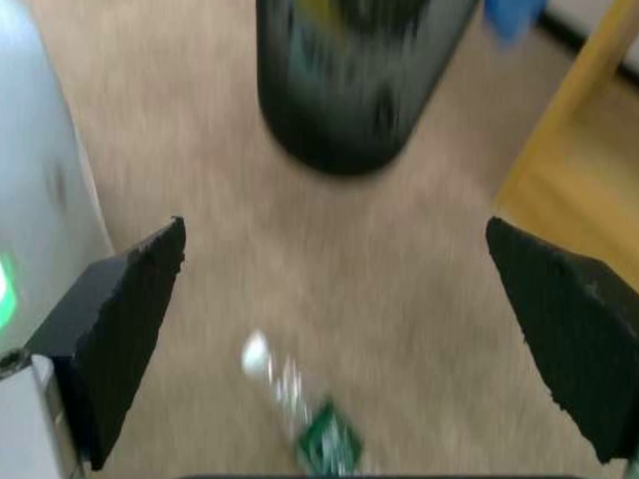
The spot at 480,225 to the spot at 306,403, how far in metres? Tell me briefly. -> It's about 0.327 m.
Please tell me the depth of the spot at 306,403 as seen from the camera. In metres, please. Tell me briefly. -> The depth is 0.386 m.
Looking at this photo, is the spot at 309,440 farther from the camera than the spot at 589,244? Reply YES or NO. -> NO.
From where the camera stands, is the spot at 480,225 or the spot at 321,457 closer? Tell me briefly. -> The spot at 321,457 is in front.
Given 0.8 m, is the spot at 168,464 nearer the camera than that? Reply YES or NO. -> YES.
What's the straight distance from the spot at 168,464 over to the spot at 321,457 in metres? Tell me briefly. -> It's about 0.142 m.
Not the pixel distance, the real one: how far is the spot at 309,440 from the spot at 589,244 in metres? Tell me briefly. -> Roughly 0.441 m.
